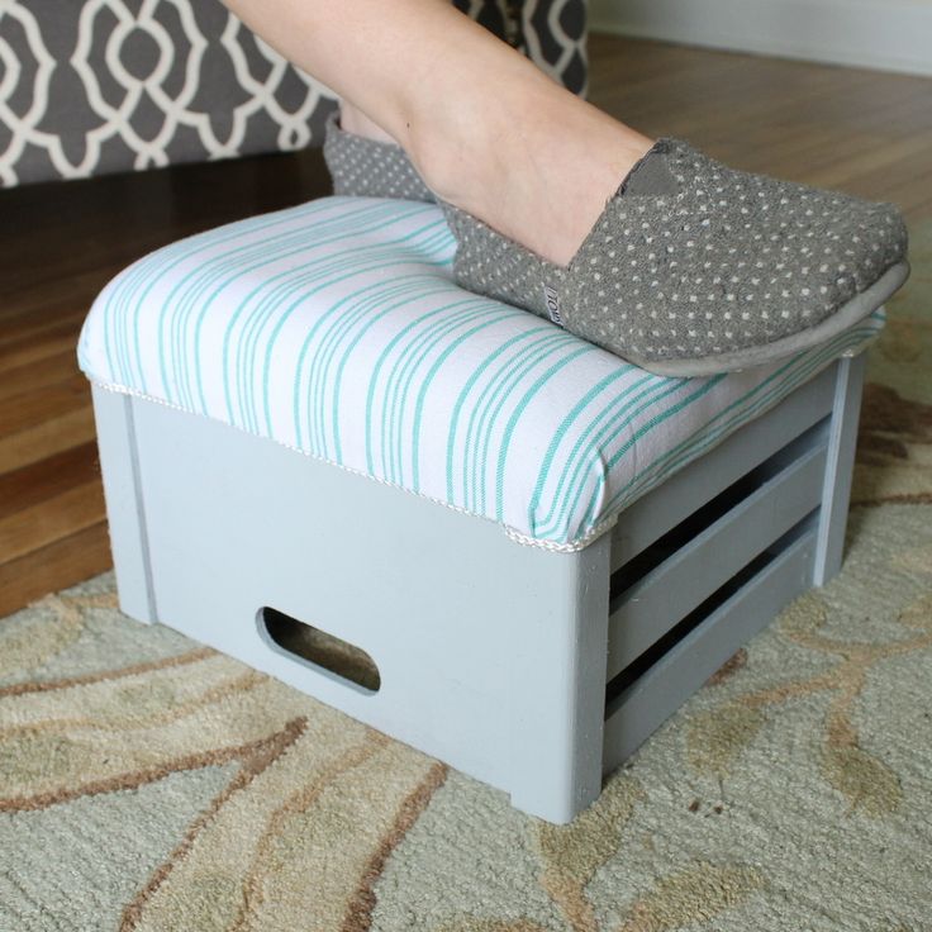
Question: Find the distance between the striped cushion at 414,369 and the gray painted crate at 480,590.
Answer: 4.4 inches

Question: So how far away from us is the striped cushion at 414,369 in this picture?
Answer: 37.2 inches

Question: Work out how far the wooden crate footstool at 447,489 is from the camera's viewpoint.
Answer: 37.1 inches

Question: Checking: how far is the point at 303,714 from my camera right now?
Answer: 41.7 inches

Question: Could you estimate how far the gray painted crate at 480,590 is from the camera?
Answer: 38.0 inches

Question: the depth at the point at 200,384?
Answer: 40.4 inches

